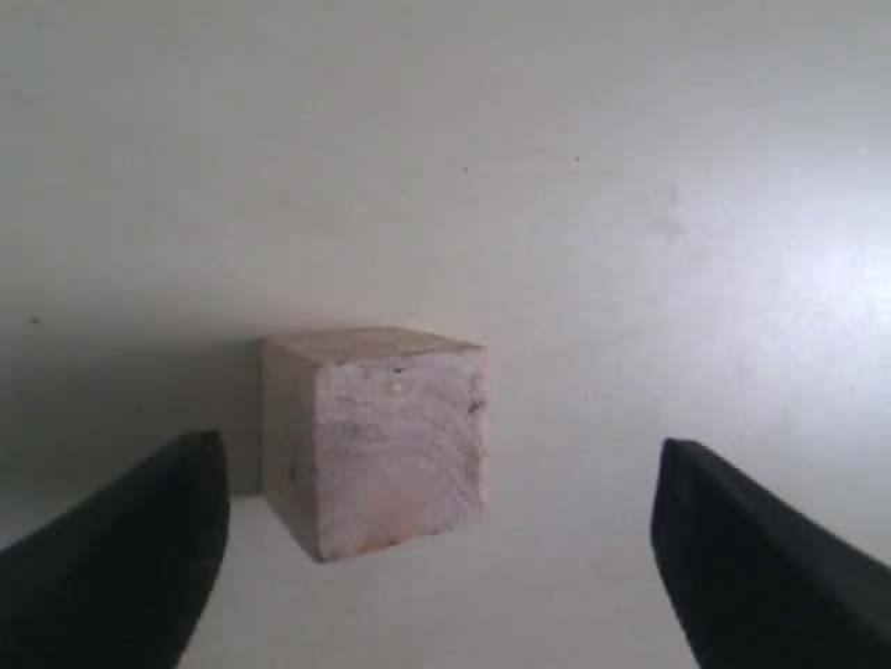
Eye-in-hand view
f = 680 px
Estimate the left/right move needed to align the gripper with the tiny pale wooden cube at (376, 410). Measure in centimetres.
left by 1.5 cm
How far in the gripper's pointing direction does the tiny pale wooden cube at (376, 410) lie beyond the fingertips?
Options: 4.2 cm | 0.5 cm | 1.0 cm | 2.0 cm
2.0 cm
